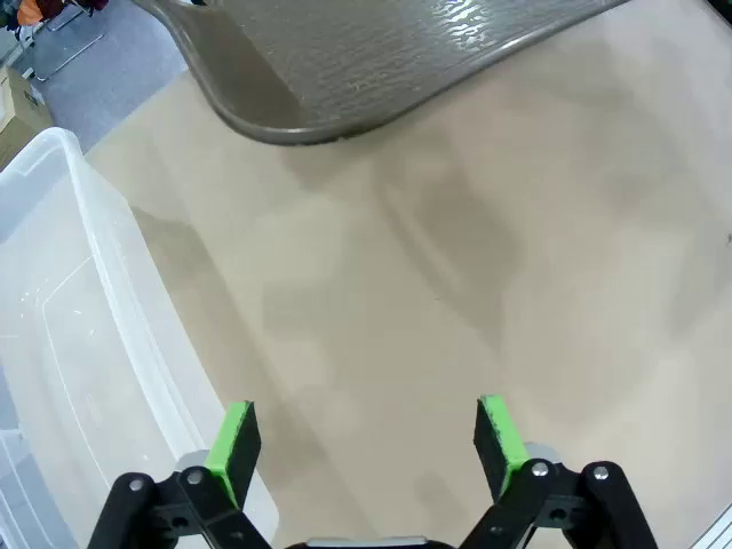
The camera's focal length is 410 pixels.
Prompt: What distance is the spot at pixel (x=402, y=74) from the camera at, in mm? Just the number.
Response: 297

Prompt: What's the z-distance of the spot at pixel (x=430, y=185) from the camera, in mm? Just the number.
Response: 276

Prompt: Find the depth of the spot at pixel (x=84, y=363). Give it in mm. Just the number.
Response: 284

